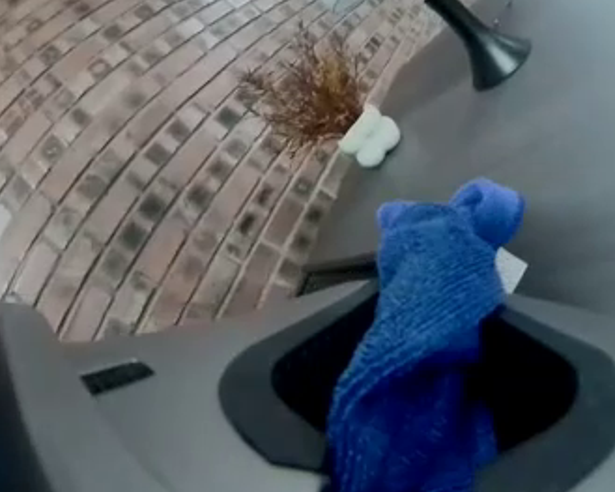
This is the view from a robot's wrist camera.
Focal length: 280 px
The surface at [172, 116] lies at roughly 0.619 meters from the camera.
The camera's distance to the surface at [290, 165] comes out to 0.712 meters.
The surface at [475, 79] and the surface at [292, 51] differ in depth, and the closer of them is the surface at [475, 79].
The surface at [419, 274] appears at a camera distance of 0.088 meters.
